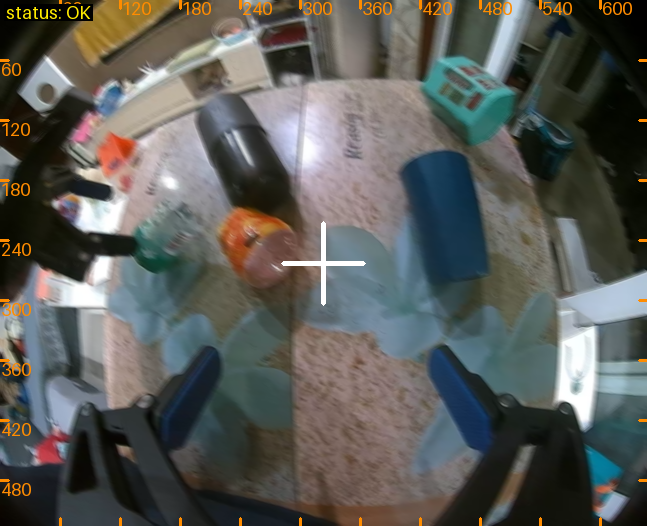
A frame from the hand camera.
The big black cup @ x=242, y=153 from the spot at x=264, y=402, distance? Roughly 258 millimeters.
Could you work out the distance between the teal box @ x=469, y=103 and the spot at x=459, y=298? Roughly 228 millimeters.
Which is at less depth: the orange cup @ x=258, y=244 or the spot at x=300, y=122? The orange cup @ x=258, y=244.
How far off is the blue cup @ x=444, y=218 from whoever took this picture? Roughly 193 millimeters.
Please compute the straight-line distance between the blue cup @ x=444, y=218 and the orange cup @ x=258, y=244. Roughly 159 millimeters.
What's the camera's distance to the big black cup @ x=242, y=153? Roughly 220 millimeters.
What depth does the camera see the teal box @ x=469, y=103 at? Roughly 201 millimeters.
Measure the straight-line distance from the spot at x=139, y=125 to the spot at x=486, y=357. Roughly 2502 millimeters.
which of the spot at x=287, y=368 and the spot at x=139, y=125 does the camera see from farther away The spot at x=139, y=125.
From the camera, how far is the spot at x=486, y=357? Roughly 215 millimeters.
